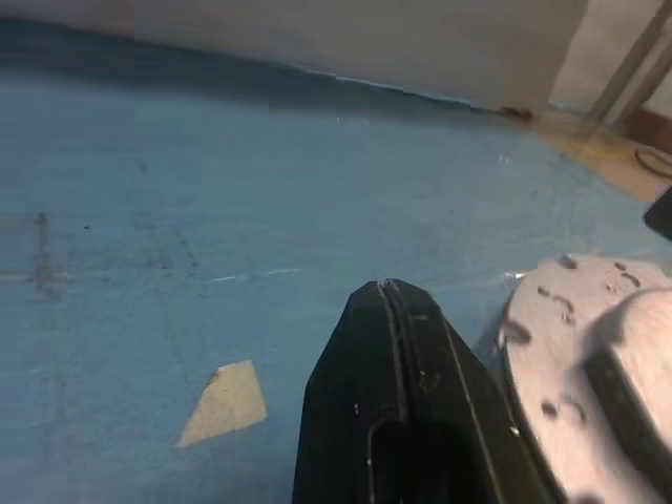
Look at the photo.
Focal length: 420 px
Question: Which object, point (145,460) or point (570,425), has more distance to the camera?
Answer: Point (145,460).

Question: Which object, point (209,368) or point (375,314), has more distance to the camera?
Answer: Point (209,368).

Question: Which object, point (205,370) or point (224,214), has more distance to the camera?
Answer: Point (224,214).

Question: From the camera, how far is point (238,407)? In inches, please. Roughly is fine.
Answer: Around 6 inches.

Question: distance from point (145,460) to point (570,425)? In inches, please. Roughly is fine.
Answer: Around 5 inches.

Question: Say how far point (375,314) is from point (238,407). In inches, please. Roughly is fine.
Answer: Around 3 inches.

